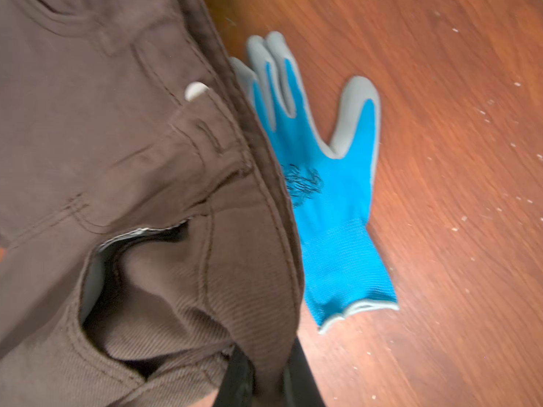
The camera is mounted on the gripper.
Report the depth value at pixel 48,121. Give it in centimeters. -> It's 19.7 centimeters away.
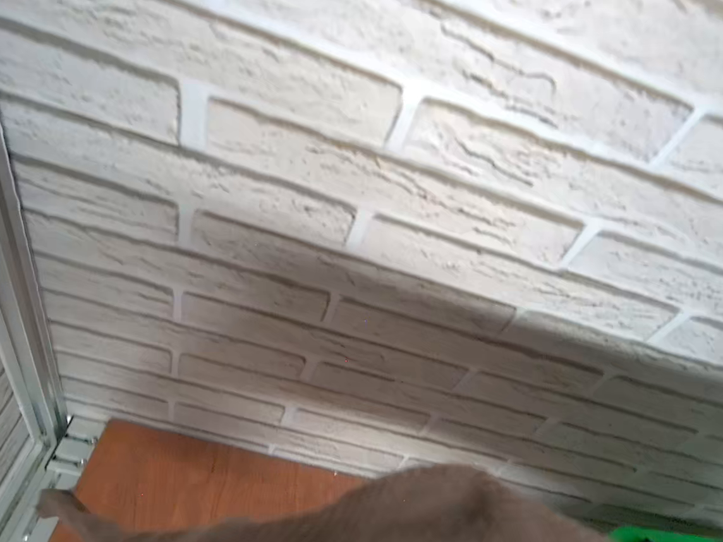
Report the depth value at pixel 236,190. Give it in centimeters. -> It's 34.0 centimeters away.
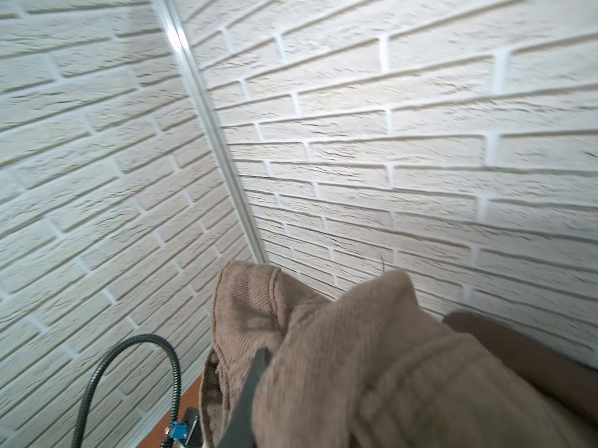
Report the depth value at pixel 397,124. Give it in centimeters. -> It's 41.7 centimeters away.
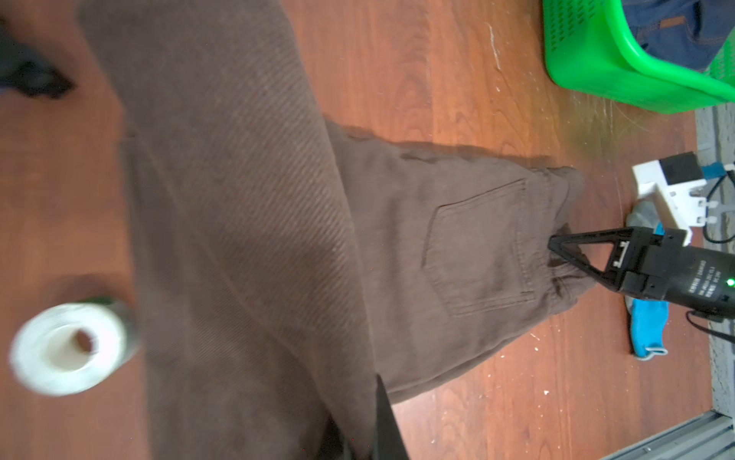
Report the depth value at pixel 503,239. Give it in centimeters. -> It's 30.1 centimeters away.
